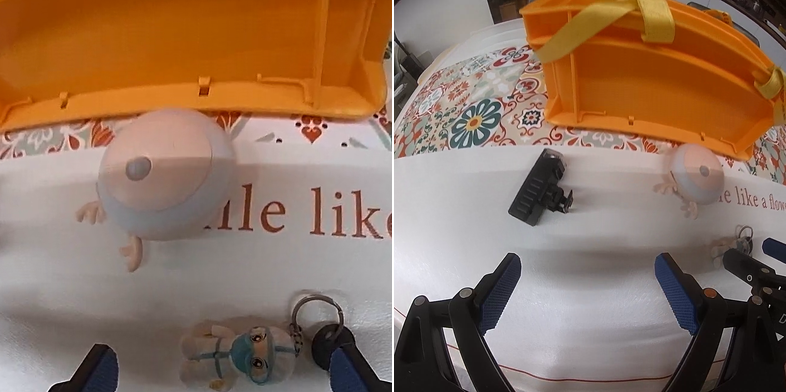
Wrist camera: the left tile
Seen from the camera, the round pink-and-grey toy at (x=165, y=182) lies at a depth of 15.5 cm.
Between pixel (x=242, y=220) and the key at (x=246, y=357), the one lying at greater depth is pixel (x=242, y=220).
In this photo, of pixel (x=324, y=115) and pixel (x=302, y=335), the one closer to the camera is pixel (x=302, y=335).
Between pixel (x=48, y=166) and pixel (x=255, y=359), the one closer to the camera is pixel (x=255, y=359).
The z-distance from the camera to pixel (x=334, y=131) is 17.9 cm.
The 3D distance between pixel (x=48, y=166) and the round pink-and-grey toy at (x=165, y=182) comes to 10.8 cm.
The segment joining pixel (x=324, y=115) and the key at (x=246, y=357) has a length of 12.6 cm.
